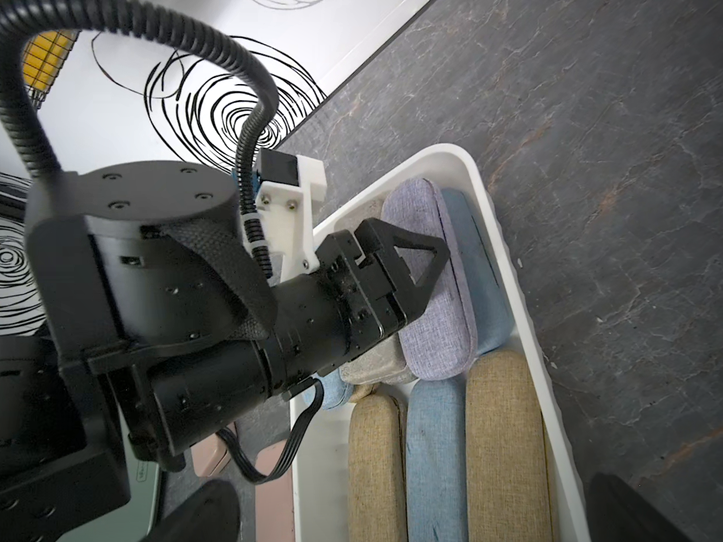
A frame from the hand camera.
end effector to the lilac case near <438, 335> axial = 18.7 centimeters
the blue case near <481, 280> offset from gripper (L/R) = right: 5.5 centimeters
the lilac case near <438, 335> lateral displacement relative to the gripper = right: 1.9 centimeters
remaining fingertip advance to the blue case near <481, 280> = 22.6 centimeters
